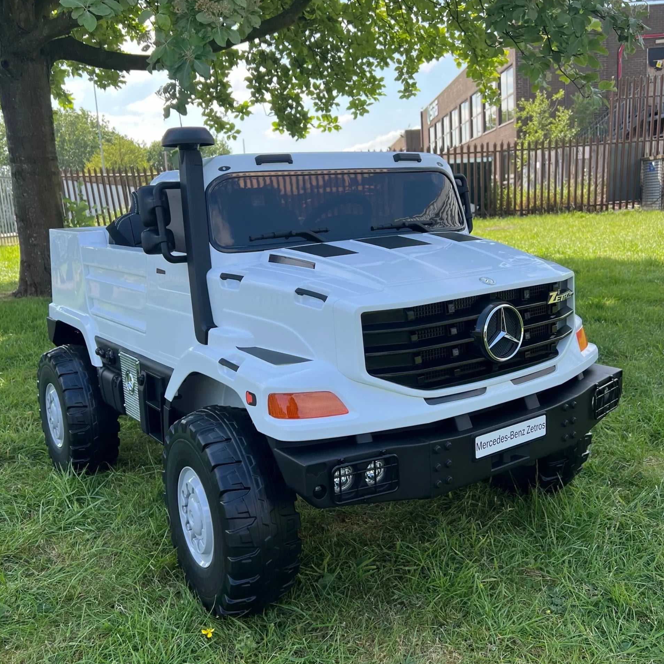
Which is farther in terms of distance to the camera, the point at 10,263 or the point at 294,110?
the point at 10,263

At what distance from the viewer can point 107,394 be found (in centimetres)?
417

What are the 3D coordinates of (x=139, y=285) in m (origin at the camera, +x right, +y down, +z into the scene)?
(-1.16, -0.28, 3.89)

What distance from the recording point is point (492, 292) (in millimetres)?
2809

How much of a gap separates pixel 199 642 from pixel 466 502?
5.58 feet

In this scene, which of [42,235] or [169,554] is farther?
[42,235]

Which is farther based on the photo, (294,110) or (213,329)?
(294,110)

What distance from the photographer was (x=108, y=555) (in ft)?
11.1

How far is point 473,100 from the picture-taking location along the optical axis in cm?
3687

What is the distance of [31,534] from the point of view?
3.55 m

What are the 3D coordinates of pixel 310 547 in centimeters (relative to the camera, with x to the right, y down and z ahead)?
(-11, 111, 333)

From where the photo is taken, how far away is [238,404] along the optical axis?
3239 mm

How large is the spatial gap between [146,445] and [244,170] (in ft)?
8.13

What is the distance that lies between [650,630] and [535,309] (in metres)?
1.42

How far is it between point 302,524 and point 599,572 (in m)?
1.51

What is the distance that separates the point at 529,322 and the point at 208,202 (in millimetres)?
1673

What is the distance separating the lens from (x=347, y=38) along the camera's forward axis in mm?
10797

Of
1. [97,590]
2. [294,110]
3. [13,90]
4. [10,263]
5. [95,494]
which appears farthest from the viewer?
[10,263]

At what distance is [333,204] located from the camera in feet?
11.6

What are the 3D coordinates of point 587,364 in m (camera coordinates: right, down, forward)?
(1.28, 0.16, 3.25)

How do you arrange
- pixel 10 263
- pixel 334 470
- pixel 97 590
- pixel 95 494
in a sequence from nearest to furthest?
pixel 334 470 < pixel 97 590 < pixel 95 494 < pixel 10 263

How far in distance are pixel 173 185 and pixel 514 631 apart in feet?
8.33

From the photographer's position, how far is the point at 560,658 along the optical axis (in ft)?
8.28
